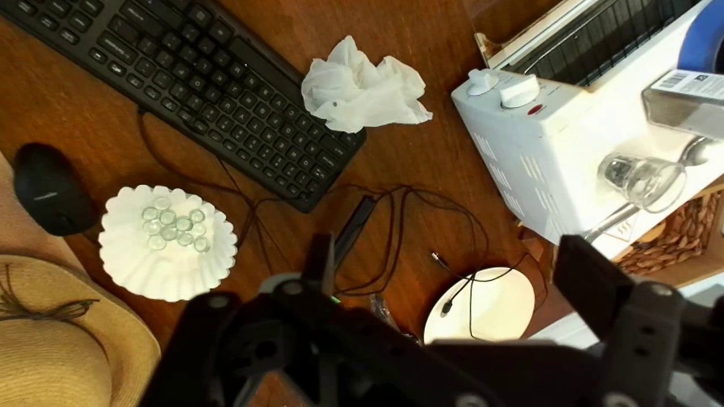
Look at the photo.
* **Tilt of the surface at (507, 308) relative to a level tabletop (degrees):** 3
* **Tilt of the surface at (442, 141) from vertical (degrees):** 90
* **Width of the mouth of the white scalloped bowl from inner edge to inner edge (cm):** 13.4
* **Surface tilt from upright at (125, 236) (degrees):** 42
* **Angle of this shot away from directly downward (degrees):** 29
